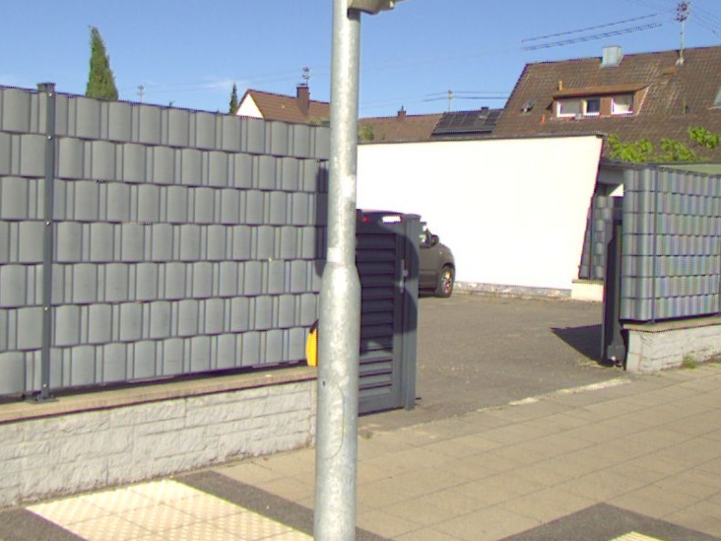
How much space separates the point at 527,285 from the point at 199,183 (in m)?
14.2

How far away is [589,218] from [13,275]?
15.0m

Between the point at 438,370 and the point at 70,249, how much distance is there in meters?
4.91

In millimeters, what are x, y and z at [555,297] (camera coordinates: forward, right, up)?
(17973, 3316, -426)

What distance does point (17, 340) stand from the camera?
14.5 feet

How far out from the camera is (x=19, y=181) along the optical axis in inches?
173

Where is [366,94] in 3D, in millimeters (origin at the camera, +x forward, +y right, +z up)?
(3766, 15, 647)

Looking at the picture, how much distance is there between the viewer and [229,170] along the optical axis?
5.46 metres

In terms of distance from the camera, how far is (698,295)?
10702 millimetres

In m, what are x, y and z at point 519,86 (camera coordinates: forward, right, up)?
(57.60, 8.83, 10.10)

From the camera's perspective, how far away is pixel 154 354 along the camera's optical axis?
16.7 ft

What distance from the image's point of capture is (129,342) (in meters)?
4.98

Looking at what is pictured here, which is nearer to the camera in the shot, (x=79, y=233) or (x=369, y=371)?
(x=79, y=233)

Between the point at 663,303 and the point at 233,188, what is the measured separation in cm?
587

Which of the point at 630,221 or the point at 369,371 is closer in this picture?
the point at 369,371

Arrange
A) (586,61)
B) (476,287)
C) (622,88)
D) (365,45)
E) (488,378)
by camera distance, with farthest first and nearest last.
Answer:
(586,61)
(622,88)
(476,287)
(488,378)
(365,45)

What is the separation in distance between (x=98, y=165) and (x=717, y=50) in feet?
173

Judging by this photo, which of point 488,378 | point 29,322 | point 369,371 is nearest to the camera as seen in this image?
point 29,322

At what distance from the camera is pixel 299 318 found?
236 inches

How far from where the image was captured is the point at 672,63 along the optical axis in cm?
5350

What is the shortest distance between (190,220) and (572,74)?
53842 mm

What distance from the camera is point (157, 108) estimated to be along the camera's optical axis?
5035 millimetres

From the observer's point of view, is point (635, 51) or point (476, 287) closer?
point (476, 287)
